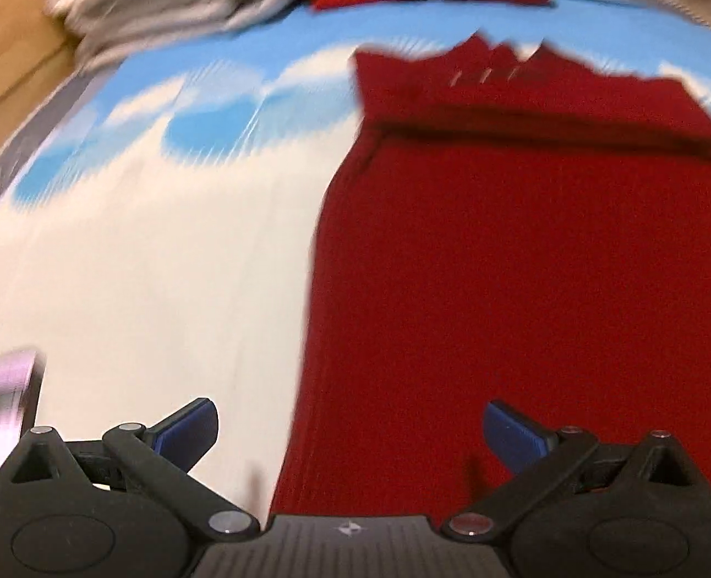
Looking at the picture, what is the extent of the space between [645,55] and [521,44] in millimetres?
281

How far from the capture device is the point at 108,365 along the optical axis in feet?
0.846

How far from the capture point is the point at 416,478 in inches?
7.40

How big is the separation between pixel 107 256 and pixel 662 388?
44.6 cm

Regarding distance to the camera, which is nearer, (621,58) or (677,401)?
(677,401)

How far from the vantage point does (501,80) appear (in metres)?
0.381

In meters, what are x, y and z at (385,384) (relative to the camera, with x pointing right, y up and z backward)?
(0.016, -0.052, -0.220)

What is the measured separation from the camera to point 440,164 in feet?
1.083

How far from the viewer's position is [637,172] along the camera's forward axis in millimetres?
309

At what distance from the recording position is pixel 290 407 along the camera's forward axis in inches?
8.91

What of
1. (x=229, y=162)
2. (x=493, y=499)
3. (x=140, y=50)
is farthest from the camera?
(x=140, y=50)

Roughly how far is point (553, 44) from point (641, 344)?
581 millimetres

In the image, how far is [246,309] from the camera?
0.899 ft

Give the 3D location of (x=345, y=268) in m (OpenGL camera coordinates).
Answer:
(-0.007, 0.013, -0.270)

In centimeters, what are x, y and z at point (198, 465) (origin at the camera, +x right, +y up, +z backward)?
(-9.0, -10.1, -20.9)

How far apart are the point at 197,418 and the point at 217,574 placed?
3.14 inches

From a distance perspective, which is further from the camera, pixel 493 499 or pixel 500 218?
pixel 500 218

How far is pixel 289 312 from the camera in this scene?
26.8 centimetres

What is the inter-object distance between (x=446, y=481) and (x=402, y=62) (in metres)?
0.424

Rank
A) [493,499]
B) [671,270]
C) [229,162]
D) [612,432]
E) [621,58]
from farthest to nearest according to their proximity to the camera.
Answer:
[621,58] > [229,162] > [671,270] > [612,432] > [493,499]

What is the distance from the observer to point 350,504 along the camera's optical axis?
0.183 meters

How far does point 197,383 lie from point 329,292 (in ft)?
0.336

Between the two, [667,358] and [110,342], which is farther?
[110,342]
